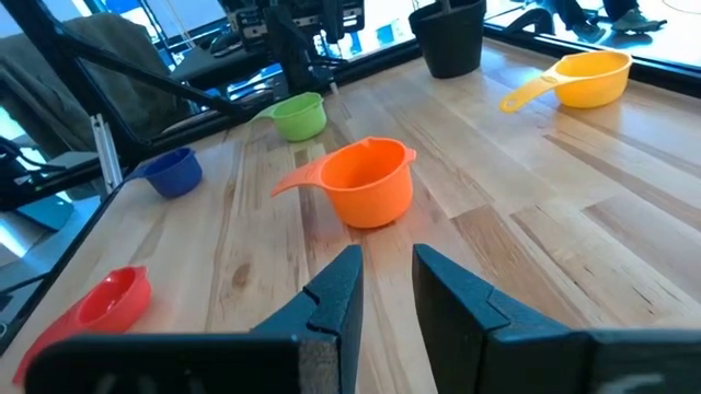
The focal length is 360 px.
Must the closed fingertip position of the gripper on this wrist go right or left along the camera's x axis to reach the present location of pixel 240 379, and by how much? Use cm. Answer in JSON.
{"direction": "left", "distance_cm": 2.2}

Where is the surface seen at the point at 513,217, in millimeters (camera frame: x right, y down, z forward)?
(130, 16, 295)

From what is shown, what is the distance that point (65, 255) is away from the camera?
1.569 ft

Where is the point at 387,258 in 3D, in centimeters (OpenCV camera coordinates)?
(2.5, 5.1, 30.1)

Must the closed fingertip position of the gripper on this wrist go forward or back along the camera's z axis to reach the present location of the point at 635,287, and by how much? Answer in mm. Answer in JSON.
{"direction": "forward", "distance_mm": 110}

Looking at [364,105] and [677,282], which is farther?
[364,105]

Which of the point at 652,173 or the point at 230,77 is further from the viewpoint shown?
the point at 230,77

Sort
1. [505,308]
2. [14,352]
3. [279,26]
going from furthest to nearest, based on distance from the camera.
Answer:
[279,26]
[14,352]
[505,308]

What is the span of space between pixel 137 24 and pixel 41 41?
910mm

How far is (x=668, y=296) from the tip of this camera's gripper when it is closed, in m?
0.20

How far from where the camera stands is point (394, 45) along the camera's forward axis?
2.420ft

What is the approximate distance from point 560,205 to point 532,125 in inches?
5.47

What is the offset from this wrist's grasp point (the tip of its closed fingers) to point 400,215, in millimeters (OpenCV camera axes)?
(31, -2, 231)

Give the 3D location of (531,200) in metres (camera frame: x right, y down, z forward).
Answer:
(0.150, 0.002, 0.304)

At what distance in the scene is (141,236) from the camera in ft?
1.51

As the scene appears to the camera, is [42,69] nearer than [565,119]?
No

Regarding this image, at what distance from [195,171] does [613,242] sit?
509mm

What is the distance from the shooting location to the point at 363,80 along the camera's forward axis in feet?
2.30

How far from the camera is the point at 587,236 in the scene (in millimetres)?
258

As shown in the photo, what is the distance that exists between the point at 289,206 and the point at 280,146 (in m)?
0.18

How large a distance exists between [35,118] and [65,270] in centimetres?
93.8

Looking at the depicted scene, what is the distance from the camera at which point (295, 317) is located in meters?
0.06

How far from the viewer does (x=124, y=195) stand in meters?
0.59

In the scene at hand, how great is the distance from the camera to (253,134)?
0.64 m

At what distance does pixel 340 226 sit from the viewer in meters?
0.35

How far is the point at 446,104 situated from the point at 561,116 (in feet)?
0.51

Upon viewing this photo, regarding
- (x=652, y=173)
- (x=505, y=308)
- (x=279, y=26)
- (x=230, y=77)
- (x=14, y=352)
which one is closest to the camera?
(x=505, y=308)
